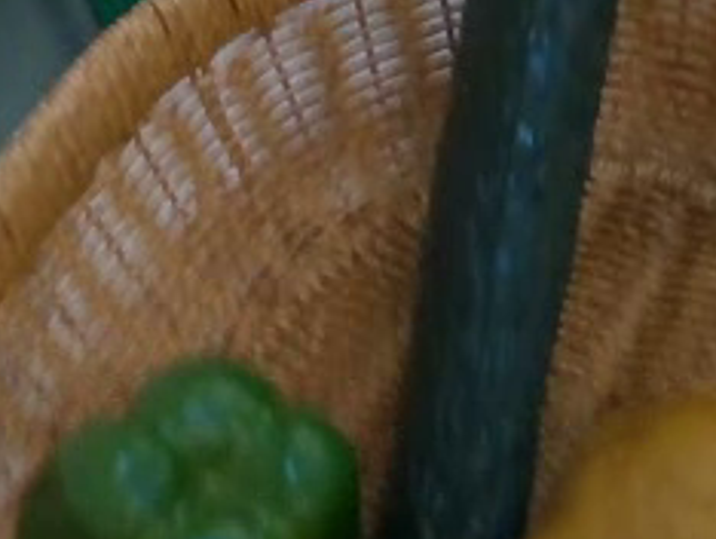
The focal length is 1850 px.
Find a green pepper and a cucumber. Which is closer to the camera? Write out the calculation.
Green pepper: at (188, 534), depth ≈ 38.7 cm
Cucumber: at (543, 1), depth ≈ 46.2 cm
Comparison: 38.7 < 46.2
Closer to the camera: green pepper
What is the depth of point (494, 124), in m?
0.457
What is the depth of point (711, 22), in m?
0.520
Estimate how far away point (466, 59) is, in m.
0.469
